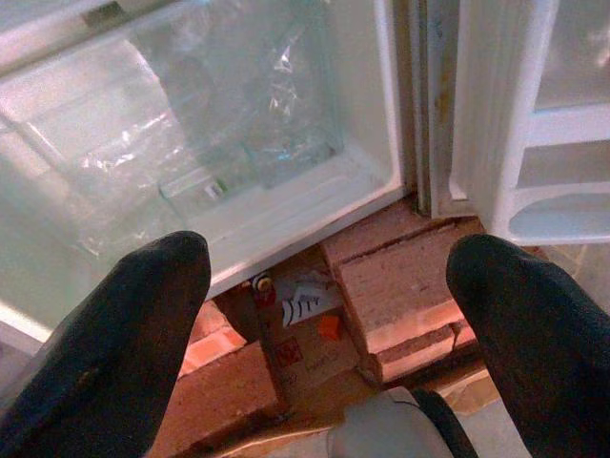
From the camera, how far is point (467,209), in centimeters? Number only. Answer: 39.3
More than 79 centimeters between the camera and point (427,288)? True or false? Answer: false
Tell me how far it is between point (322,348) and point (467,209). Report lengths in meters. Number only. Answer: 0.309
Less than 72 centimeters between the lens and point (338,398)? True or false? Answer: true
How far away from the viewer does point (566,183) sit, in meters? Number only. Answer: 0.263
